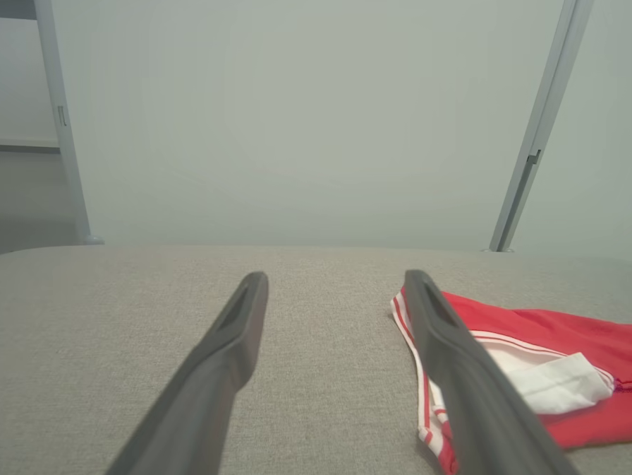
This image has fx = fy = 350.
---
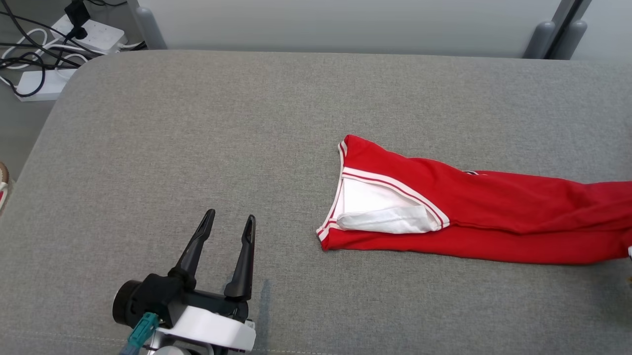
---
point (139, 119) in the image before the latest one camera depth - 0.68 m
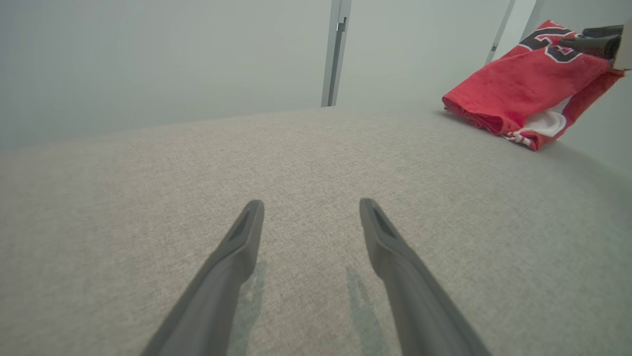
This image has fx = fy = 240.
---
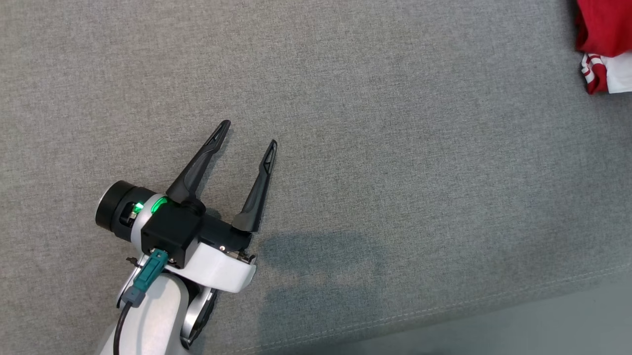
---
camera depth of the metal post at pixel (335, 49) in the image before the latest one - 0.69 m
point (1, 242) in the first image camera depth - 1.38 m
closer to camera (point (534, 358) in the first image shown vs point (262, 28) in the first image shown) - point (534, 358) in the first image shown
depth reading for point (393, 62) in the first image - 0.69 m
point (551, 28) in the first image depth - 0.69 m
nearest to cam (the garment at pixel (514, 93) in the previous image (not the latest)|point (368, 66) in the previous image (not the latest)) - the garment at pixel (514, 93) in the previous image (not the latest)
